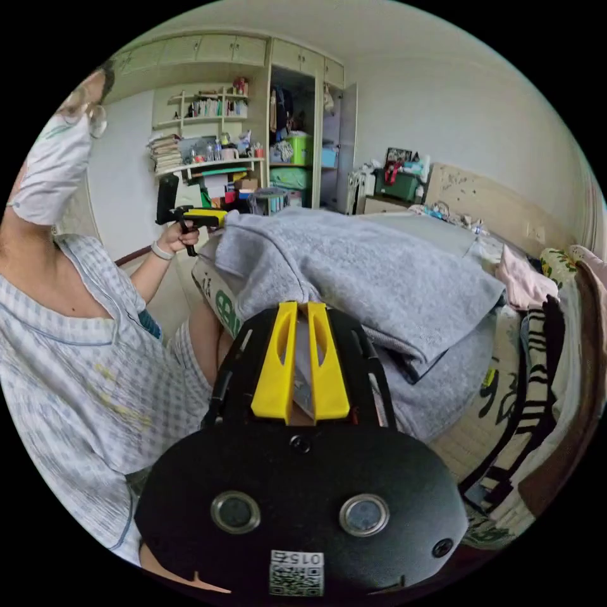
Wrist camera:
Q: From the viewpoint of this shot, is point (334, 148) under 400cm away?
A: Yep
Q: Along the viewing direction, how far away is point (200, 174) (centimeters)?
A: About 149.4cm
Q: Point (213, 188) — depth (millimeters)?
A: About 1852mm
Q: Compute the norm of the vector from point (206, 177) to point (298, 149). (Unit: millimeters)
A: About 1333mm
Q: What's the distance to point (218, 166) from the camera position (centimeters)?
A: About 163.4cm
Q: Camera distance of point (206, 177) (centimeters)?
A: About 170.6cm
